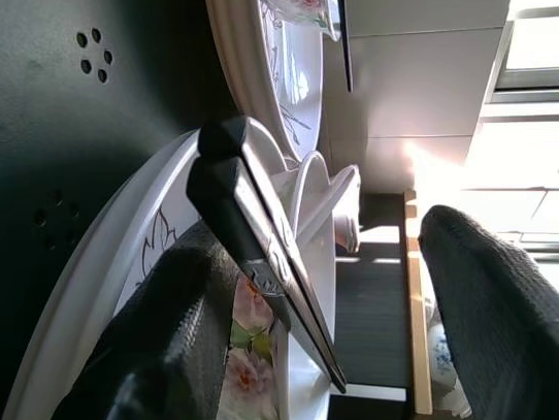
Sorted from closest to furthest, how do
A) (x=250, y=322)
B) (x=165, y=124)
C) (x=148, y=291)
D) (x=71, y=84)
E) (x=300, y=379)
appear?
(x=148, y=291)
(x=71, y=84)
(x=250, y=322)
(x=165, y=124)
(x=300, y=379)

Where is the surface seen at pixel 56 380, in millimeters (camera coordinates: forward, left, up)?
(84, 43, -33)

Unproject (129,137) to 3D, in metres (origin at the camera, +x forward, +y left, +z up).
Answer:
(0.154, 0.055, 0.027)

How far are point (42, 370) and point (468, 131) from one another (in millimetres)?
846

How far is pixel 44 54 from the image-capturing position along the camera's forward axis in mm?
112

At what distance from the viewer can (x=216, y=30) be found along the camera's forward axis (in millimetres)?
203

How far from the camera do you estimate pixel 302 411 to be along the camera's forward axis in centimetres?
20.7

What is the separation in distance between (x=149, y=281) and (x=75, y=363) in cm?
2.7

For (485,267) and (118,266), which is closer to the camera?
(485,267)

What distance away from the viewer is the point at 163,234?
5.77 inches

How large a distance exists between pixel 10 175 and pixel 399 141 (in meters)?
0.821

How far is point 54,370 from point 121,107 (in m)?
0.094

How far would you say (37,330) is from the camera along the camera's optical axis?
0.092 metres

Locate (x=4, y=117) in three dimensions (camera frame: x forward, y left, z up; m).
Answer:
(0.101, 0.065, 0.022)

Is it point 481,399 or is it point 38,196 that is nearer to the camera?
point 481,399

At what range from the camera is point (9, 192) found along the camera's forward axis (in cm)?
10.2

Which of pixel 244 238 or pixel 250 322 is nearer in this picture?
pixel 244 238

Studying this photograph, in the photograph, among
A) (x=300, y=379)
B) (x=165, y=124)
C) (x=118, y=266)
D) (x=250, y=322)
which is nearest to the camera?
(x=118, y=266)

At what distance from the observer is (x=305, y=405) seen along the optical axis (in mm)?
212

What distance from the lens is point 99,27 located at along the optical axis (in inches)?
5.29

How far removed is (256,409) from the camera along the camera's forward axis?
0.153m

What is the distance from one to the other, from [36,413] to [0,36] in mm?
83

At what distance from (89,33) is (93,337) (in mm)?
94
